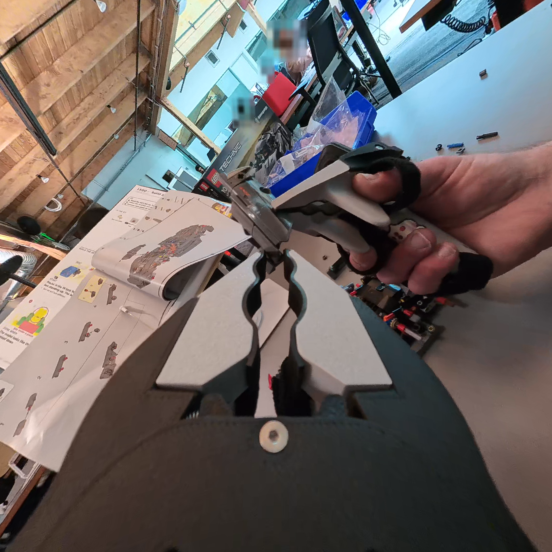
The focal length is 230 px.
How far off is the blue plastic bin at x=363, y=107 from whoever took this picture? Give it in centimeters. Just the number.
58.7
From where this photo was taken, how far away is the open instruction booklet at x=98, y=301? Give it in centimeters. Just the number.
40.5
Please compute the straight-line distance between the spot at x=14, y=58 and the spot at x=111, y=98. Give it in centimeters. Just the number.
199.0
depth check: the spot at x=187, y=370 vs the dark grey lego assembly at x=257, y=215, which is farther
dark grey lego assembly at x=257, y=215
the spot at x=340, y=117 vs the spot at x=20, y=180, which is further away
spot at x=20, y=180
